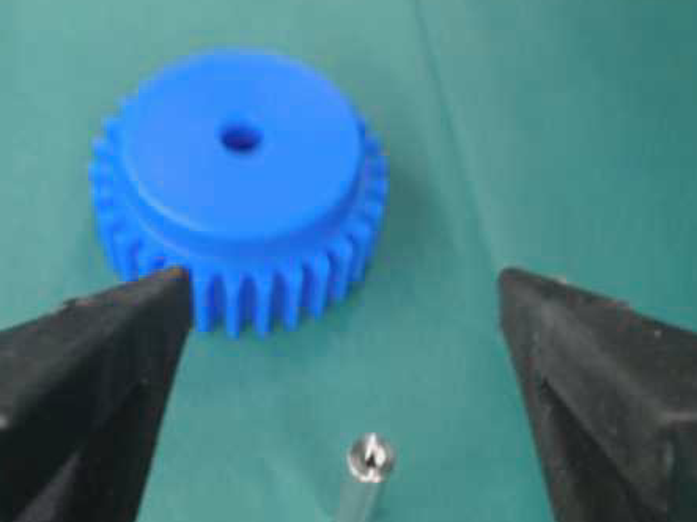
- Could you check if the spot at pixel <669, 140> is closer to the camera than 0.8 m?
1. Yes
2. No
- 1
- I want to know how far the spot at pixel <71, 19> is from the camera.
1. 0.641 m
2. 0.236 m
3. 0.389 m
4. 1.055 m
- 3
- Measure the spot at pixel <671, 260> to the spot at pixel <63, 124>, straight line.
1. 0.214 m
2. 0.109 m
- 1
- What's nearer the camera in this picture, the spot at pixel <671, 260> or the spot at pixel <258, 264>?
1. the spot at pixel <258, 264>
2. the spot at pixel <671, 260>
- 1
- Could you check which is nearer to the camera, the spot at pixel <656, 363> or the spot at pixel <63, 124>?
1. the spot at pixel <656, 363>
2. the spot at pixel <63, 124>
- 1
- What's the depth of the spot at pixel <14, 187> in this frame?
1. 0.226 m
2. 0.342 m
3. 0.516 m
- 2
